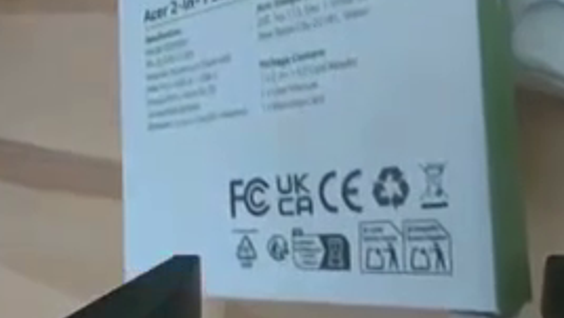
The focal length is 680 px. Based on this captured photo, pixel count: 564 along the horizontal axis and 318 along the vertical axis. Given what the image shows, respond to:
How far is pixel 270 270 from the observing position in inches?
4.75

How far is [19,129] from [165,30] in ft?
0.380

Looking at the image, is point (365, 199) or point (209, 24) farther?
point (209, 24)

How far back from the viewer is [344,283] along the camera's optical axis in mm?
110

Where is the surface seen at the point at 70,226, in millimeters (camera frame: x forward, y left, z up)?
(212, 65, -21)

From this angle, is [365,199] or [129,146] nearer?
[365,199]

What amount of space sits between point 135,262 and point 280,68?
5.5cm

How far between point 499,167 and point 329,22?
0.037 metres

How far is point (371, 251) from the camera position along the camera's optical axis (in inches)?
4.22

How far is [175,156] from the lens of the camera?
0.448ft

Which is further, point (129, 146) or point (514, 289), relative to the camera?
point (129, 146)

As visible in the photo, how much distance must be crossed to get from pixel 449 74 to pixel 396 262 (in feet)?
0.096

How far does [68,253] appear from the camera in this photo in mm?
211

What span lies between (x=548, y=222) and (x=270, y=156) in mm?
51

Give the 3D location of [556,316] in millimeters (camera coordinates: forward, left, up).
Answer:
(100, -41, -24)

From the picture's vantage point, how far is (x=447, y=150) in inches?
3.91

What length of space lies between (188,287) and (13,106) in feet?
0.537

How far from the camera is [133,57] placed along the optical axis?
0.477 ft

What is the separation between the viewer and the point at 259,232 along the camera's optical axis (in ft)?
0.400

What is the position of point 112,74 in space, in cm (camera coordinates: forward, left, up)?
(20.3, 5.0, 2.5)

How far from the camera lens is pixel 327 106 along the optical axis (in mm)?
113
